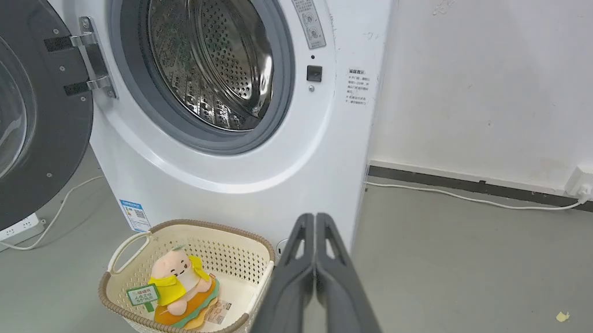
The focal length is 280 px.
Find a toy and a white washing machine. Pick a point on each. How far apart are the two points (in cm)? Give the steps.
Toy: at (187, 287), depth ≈ 55.0 cm
White washing machine: at (233, 165), depth ≈ 56.0 cm
Difference across the image ≈ 25.6 cm
Depth difference = 56.0 - 55.0 = 1.0 cm
Distance = √(difference across the image² + depth difference²) = √(25.6² + 1.0²) = 25.6 cm
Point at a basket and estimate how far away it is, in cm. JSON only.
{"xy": [233, 251], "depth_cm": 65.0}
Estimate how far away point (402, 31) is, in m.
0.776
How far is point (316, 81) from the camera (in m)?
0.421
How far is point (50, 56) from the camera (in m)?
0.437
